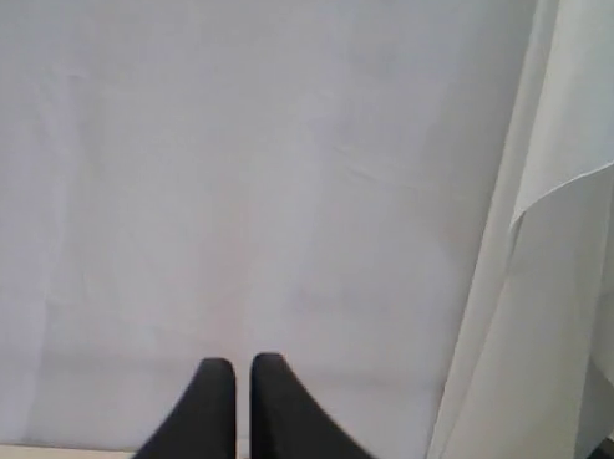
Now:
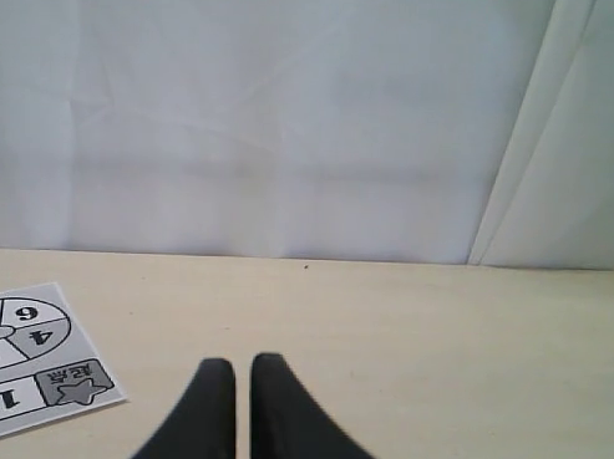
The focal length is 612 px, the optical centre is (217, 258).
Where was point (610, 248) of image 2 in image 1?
[559, 458]
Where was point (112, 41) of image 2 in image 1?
[89, 250]
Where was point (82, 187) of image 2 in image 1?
[48, 381]
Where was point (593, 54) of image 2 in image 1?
[519, 280]
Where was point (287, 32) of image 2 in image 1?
[247, 249]
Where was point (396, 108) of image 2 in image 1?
[347, 318]
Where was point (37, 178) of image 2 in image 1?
[4, 372]
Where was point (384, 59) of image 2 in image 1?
[334, 275]
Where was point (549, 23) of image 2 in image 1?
[477, 252]
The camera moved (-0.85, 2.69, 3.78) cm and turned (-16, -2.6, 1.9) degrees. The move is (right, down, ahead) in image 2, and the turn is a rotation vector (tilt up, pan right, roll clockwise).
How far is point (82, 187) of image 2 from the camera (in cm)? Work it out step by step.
In image 1: (48, 381)
Lens distortion: small
Corrected for the turn = (48, 381) rotated by (16, 2.6, -1.9) degrees = (82, 213)
Shift in y = 213 - 187 = 26 px
Pixels from centre = 213 - 258 = -45 px
Depth = (focal length × move down - pixels from centre × move ahead) / shift = (612 × 2.69 - (-45) × 3.78) / 26 = (1646.28 - (-170.1)) / 26 = 1816.38 / 26 = 69.9 cm
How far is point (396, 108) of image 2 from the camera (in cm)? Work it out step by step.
In image 1: (347, 318)
Lens distortion: small
Corrected for the turn = (347, 318) rotated by (16, 2.6, -1.9) degrees = (377, 140)
Shift in y = 140 - 108 = 32 px
Pixels from centre = 140 - 258 = -118 px
Depth = (focal length × move down - pixels from centre × move ahead) / shift = (612 × 2.69 - (-118) × 3.78) / 32 = (1646.28 - (-446.04)) / 32 = 2092.32 / 32 = 65.4 cm
